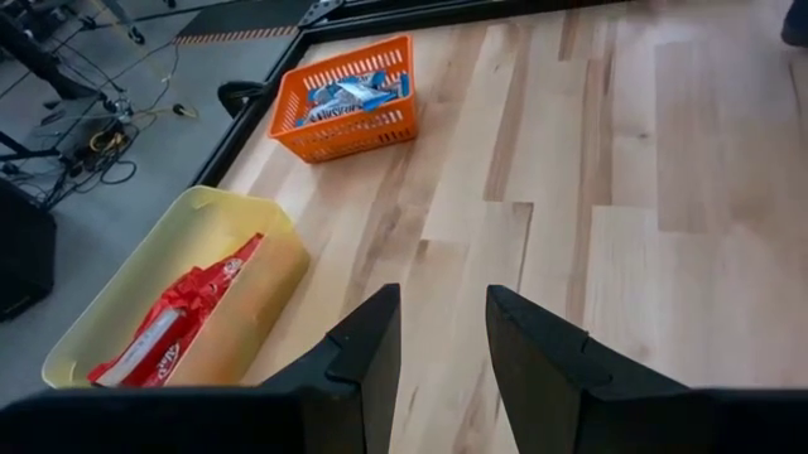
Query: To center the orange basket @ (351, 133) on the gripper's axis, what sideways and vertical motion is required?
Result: 6.7 cm left, 0.9 cm up
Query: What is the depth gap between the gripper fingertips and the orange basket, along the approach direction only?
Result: roughly 31.6 cm
